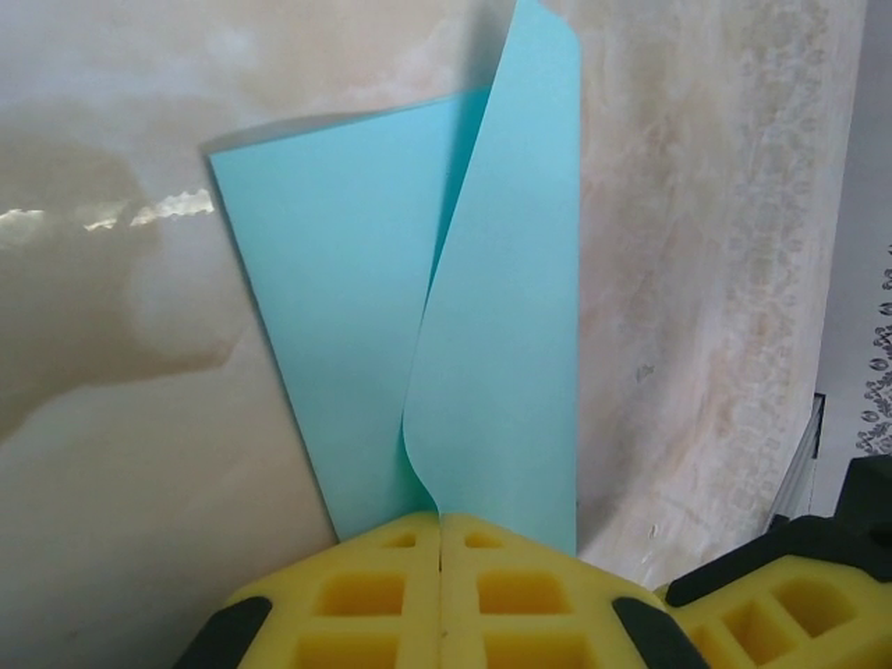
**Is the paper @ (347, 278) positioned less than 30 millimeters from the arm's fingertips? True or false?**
False

